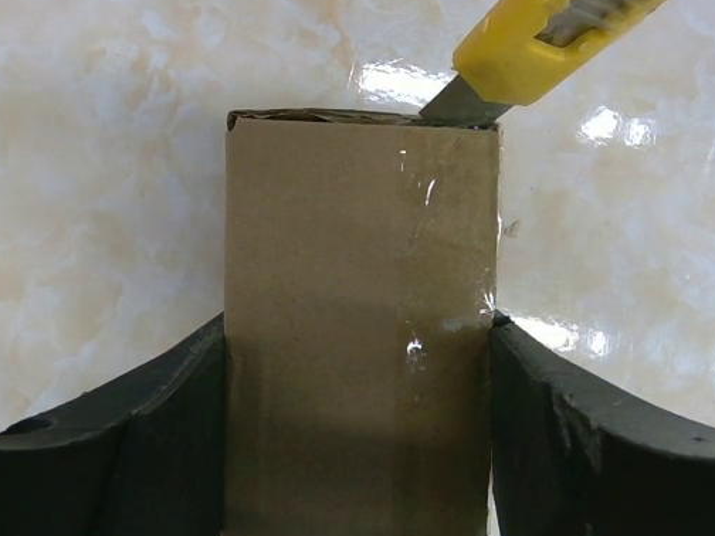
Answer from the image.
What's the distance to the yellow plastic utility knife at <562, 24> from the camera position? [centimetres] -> 9.1 centimetres
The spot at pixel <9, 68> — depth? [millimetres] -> 213 millimetres
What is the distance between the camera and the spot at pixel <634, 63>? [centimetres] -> 22.6 centimetres
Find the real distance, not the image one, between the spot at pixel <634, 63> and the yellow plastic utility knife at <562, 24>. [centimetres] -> 16.4 centimetres
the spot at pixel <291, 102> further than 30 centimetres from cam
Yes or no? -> no
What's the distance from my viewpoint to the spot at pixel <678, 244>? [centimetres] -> 23.1 centimetres
